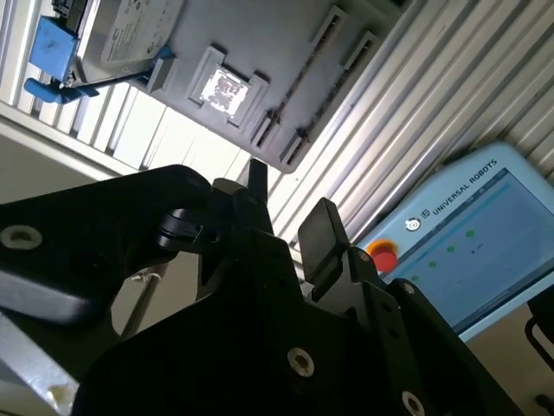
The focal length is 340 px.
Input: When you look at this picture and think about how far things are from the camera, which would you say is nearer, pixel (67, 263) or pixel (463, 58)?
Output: Pixel (67, 263).
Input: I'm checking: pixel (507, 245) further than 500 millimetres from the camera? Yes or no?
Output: No.
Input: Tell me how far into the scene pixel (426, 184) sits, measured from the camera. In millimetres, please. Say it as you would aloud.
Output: Three hundred sixty-two millimetres.
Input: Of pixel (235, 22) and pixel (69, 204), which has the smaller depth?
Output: Pixel (69, 204).
